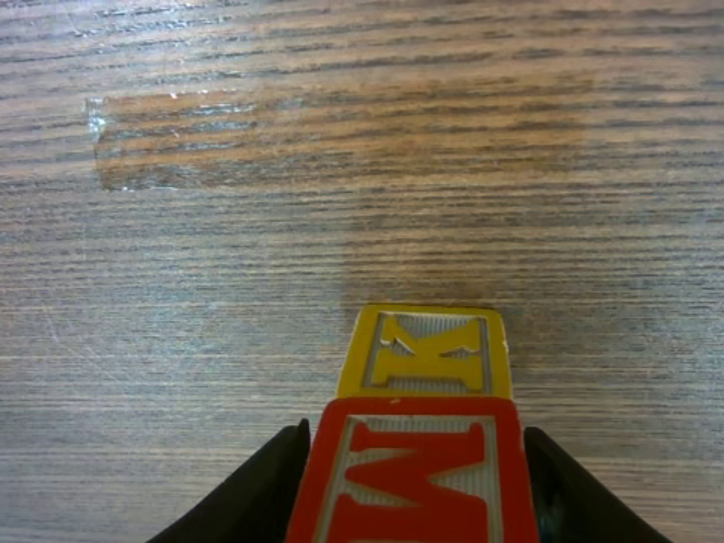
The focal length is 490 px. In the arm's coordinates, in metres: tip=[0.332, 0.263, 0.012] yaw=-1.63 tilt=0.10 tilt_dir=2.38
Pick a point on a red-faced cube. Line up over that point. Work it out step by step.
Red-faced cube: pixel (415, 475)
Where the gripper would land: (419, 372)
Offset right in the picture ≈ 0.002 m
Offset up in the picture ≈ 0.021 m, after correcting for the viewing angle (in raw pixels, the point is below the landing spot)
Picture right, in the arm's axes = (cos(yaw), sin(yaw)) = (cos(-1.63), sin(-1.63)) = (-0.059, -0.998)
Picture up, in the arm's axes = (-sin(yaw), cos(yaw)) = (0.998, -0.059)
Move = offset right · picture right + offset up · picture up = 0.002 · (-0.059, -0.998) + 0.021 · (0.998, -0.059) = (0.021, -0.003) m
New position = tip + move = (0.332, 0.263) + (0.021, -0.003) = (0.353, 0.260) m
Distance to move = √(0.021² + (-0.003)²) = 0.021 m
Lined up already (within 0.02 m)? 0.021 ≥ 0.02, so no
